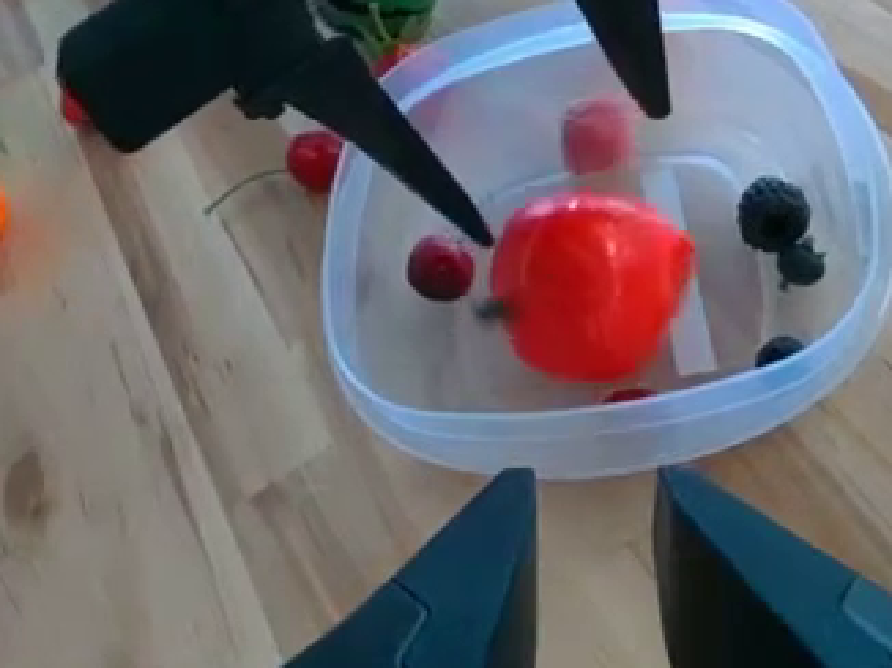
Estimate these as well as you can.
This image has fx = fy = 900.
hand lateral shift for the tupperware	8 cm to the right
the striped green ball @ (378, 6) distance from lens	38 cm
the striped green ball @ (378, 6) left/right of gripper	Left
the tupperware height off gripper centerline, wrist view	2 cm up
